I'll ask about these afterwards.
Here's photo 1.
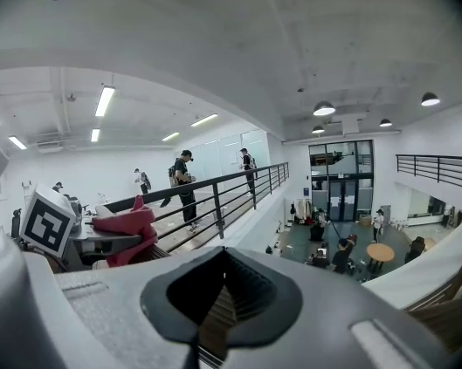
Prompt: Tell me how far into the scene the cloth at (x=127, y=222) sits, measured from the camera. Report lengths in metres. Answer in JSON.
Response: {"result_m": 0.18}

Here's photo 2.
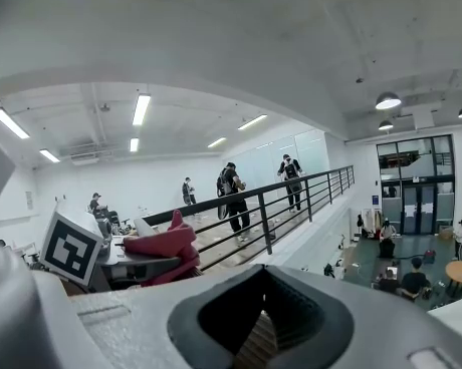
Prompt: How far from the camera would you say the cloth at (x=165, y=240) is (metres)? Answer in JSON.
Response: {"result_m": 0.22}

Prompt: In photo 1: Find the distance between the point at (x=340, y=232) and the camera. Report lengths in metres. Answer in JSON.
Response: {"result_m": 5.21}

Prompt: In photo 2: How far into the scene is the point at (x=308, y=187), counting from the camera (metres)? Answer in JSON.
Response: {"result_m": 2.51}

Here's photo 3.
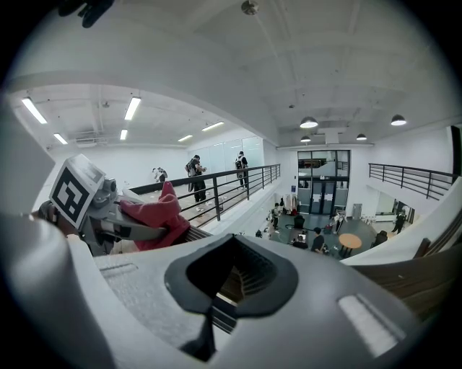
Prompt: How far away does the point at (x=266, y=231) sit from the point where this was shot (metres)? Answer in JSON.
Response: {"result_m": 4.55}

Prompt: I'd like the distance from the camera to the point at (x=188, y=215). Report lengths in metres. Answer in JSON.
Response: {"result_m": 2.46}

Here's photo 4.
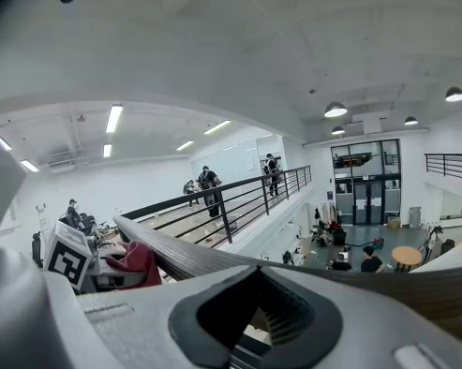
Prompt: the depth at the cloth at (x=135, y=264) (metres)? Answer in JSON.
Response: {"result_m": 0.22}

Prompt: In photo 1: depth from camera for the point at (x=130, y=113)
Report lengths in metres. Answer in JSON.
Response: {"result_m": 3.72}

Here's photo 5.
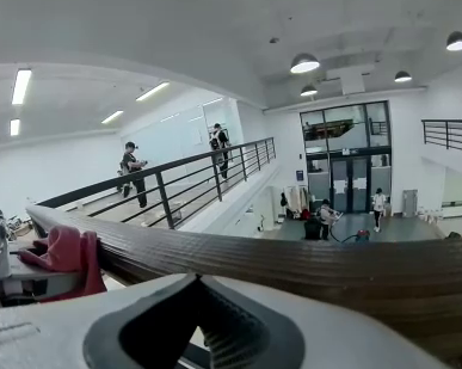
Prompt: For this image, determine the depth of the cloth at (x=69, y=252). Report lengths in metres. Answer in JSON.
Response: {"result_m": 0.14}

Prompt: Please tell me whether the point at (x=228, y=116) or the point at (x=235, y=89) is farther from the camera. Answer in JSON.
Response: {"result": "point at (x=228, y=116)"}

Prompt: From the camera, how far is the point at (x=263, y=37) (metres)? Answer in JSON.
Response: {"result_m": 3.64}

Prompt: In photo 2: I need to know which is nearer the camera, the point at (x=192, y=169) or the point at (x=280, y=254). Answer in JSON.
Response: {"result": "point at (x=280, y=254)"}

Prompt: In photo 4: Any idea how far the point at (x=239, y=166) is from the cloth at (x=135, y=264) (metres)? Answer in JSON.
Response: {"result_m": 5.63}

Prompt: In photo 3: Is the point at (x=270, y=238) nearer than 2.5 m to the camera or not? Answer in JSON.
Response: {"result": false}

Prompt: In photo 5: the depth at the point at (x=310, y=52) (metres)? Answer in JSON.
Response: {"result_m": 4.45}

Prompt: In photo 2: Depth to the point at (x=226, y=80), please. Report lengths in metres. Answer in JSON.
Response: {"result_m": 1.46}

